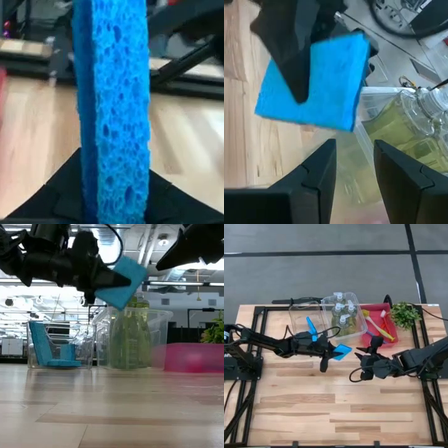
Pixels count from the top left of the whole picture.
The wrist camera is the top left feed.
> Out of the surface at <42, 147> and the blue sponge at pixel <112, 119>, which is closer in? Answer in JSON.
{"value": "blue sponge at pixel <112, 119>"}
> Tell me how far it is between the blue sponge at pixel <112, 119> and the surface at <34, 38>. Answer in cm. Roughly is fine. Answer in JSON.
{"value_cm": 240}
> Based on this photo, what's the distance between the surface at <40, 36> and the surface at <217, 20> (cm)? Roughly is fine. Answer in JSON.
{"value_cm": 235}
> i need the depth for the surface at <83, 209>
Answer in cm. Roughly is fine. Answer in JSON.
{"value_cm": 7}
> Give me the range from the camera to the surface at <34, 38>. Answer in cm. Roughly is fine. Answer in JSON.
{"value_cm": 230}
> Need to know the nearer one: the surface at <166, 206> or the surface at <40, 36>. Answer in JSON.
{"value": "surface at <166, 206>"}
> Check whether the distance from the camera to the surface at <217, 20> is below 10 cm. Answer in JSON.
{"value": false}
